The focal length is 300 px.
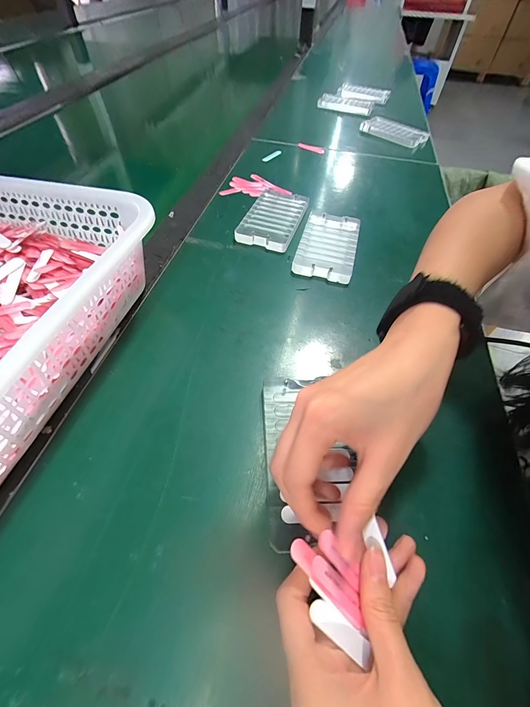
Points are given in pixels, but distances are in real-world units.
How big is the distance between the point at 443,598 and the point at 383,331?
16.6 cm

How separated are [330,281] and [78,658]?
350mm

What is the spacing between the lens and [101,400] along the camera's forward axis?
0.25m

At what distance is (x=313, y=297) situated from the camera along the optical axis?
1.076 feet

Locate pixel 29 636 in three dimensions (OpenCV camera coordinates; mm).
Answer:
(-127, 152, 162)

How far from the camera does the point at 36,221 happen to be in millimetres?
316

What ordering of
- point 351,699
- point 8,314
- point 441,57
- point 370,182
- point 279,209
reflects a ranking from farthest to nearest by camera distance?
point 441,57 > point 370,182 > point 279,209 > point 8,314 > point 351,699

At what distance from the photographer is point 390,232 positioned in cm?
39.0

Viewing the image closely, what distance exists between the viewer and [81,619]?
0.551 ft

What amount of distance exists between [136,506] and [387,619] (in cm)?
15.6

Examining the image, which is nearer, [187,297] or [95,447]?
[95,447]

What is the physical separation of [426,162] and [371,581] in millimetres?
591

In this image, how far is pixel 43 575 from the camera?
17.8 cm

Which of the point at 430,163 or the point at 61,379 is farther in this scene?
the point at 430,163

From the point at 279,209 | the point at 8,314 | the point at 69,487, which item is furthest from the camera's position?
the point at 279,209

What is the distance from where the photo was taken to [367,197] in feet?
1.43

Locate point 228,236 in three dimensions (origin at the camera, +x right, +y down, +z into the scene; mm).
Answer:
(-47, -149, 386)

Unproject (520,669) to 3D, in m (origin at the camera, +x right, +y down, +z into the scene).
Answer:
(0.137, 0.170, 0.162)

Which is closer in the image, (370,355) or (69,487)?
(370,355)

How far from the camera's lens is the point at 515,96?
1.57 m

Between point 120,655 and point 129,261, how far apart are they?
26.5cm

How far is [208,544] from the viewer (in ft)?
0.63

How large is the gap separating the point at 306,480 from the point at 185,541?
99 millimetres
